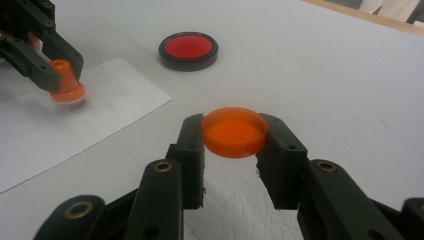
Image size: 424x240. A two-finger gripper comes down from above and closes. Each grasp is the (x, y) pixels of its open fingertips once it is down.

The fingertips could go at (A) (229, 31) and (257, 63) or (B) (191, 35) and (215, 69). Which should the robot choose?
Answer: B

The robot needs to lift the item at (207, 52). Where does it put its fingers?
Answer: [[150, 55], [226, 51]]

